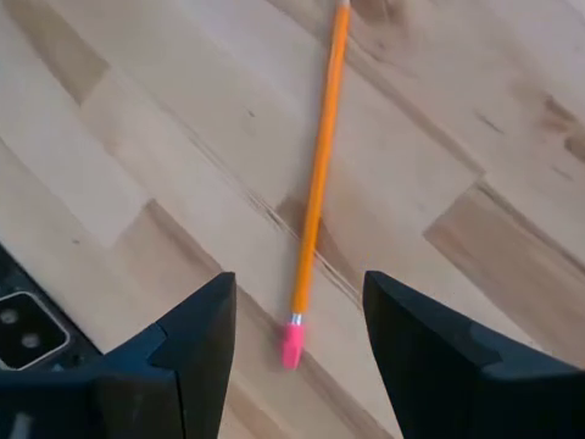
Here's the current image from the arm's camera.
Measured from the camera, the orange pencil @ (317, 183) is 20.6 cm away.
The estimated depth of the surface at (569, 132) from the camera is 19.3 cm.
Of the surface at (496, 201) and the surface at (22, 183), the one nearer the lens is the surface at (496, 201).
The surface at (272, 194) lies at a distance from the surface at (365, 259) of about 5.9 cm.
